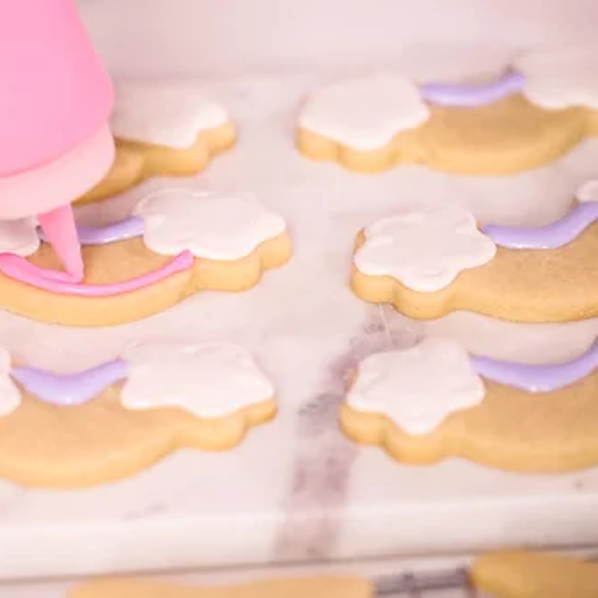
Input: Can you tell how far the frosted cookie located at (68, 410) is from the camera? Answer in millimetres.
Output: 445 mm
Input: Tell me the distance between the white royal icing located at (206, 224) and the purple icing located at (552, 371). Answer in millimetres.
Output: 94 mm
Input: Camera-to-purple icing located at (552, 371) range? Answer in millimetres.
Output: 449 mm
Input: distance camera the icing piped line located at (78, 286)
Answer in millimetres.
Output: 471 mm
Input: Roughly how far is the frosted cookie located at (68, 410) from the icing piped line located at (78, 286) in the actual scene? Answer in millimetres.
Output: 39 mm
